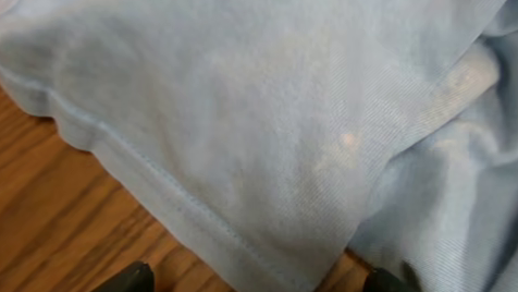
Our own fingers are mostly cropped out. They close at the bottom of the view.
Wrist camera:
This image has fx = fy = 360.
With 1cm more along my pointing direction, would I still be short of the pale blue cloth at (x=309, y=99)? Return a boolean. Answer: True
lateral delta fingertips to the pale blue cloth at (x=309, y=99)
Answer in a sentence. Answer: That's 1.5cm to the right.
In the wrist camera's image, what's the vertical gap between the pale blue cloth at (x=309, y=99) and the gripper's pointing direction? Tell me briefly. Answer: Around 4.2cm up, I think.
